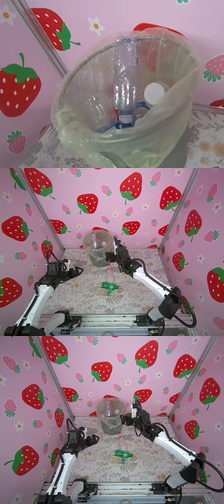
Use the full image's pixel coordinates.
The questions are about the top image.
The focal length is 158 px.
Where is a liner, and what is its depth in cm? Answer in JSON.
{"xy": [130, 151], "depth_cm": 21.4}
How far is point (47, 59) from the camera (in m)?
0.698
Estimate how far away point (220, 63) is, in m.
0.439
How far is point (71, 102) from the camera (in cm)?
31.9
